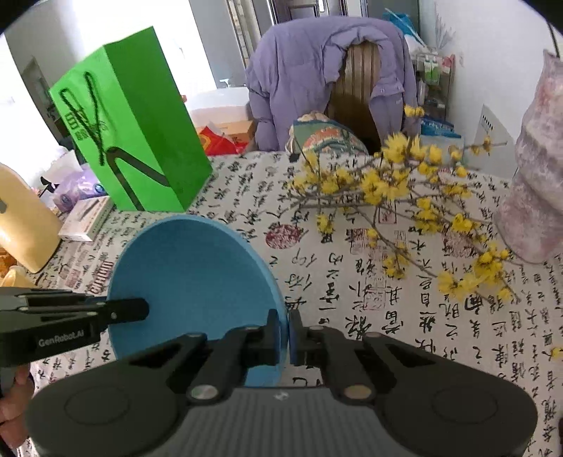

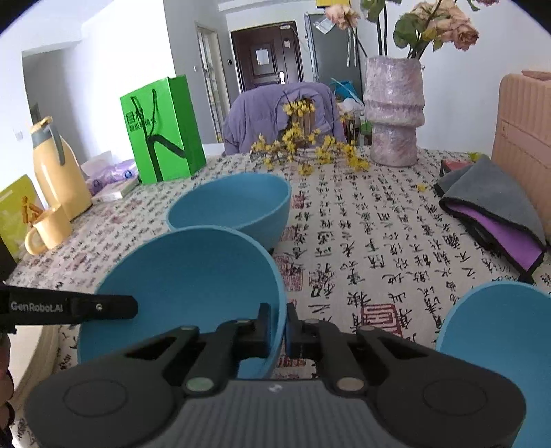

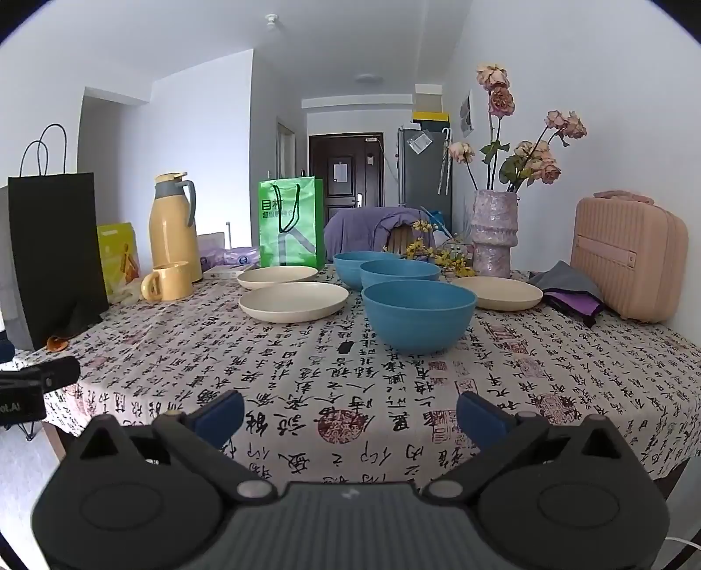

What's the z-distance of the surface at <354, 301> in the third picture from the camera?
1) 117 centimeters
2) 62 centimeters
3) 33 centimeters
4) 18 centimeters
2)
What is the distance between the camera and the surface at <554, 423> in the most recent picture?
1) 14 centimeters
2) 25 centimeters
2)
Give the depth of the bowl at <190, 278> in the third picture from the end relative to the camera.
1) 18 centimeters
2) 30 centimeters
1)
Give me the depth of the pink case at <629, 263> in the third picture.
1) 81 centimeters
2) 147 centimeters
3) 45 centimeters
3)
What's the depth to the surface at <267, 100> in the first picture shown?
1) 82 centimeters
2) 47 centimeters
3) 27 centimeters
1)
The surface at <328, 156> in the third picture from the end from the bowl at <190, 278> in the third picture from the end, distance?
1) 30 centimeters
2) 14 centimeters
1)
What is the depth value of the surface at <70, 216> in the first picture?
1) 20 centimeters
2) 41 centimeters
2)
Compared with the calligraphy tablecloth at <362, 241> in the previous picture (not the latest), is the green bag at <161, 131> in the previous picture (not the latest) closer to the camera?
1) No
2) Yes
1)
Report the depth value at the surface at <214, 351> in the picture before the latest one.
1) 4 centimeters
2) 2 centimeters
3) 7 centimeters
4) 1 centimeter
3)
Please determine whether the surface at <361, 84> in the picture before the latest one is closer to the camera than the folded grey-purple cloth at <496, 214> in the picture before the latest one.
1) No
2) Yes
1)
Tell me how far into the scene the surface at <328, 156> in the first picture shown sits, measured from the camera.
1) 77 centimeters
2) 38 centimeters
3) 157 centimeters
2)
